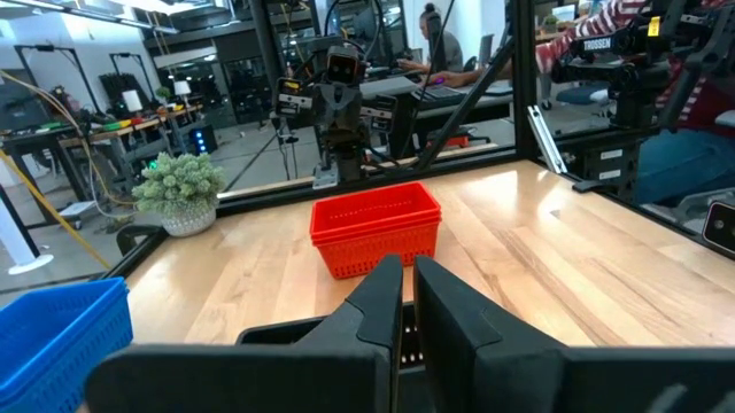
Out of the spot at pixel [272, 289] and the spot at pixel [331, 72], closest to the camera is the spot at pixel [272, 289].
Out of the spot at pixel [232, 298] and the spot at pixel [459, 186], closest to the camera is the spot at pixel [232, 298].
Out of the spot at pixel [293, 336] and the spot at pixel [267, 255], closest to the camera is the spot at pixel [293, 336].
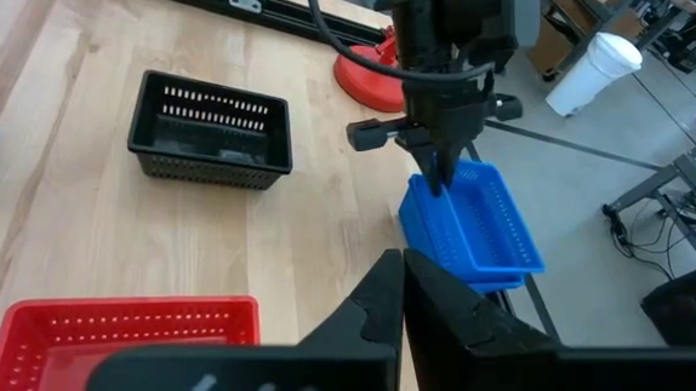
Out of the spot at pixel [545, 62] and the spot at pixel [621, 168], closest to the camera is the spot at pixel [621, 168].
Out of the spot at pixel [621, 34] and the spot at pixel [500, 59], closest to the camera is the spot at pixel [500, 59].
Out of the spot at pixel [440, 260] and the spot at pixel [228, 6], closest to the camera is the spot at pixel [440, 260].
